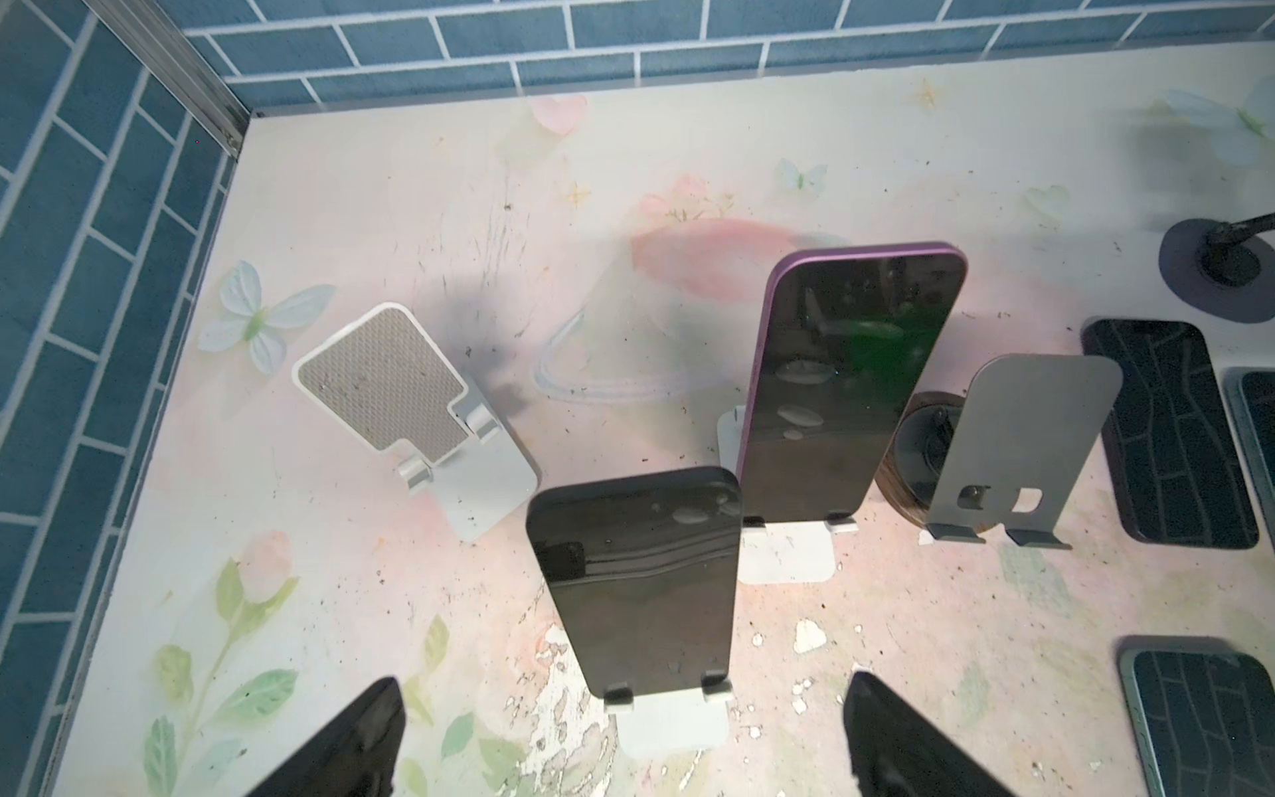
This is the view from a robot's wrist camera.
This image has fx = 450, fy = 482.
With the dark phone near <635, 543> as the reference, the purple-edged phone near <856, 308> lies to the right in the picture.
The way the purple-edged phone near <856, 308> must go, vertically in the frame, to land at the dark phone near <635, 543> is down.
